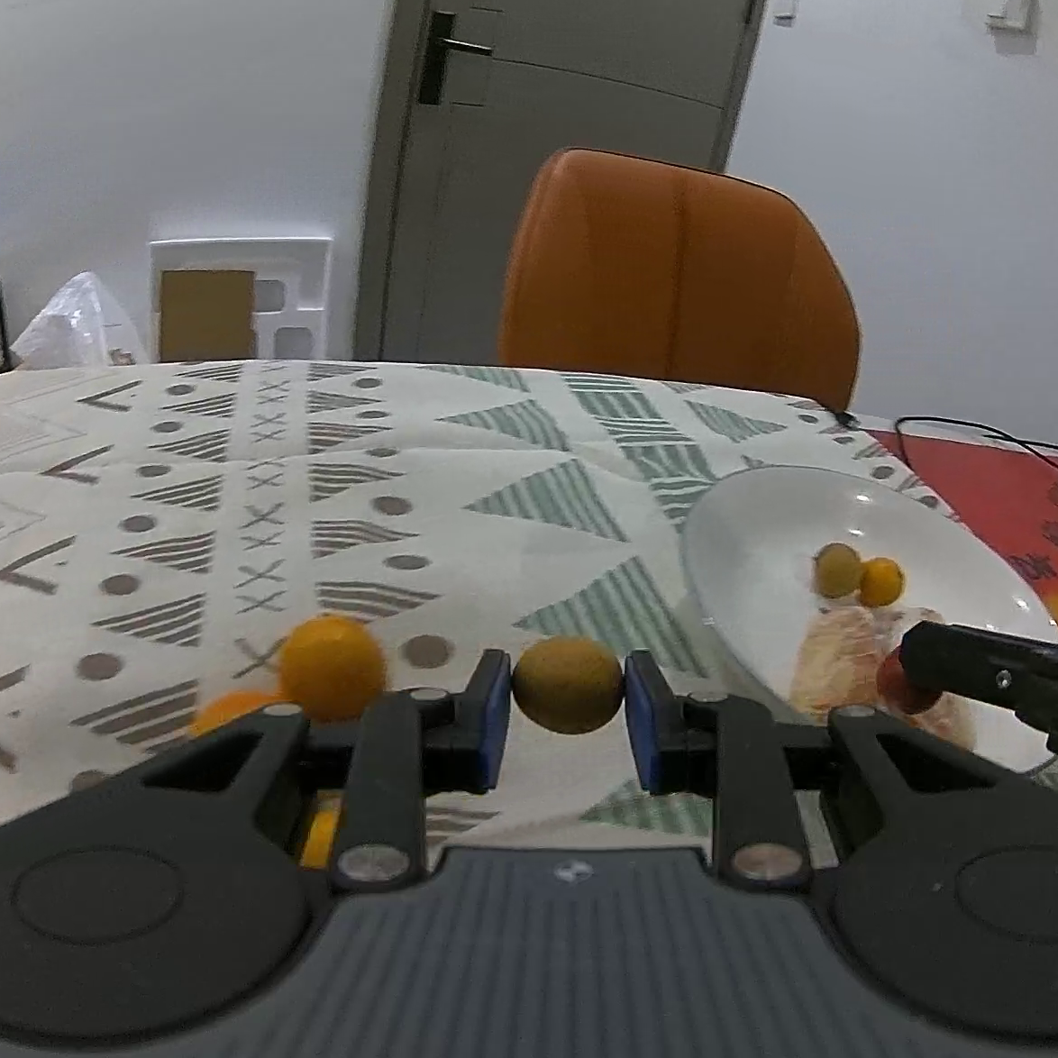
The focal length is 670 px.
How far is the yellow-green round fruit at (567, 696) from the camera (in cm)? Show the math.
True span ≈ 2.1 cm
Edge pixels: (567, 636), (567, 734)
Apparent span = 734 - 636 = 98 px
Distance from the camera = focal length * true span / apparent span = 670 * 2.1 / 98 = 14.4 cm
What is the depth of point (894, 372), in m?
1.106
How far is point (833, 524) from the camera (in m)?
0.345
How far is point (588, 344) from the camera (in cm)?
68.1
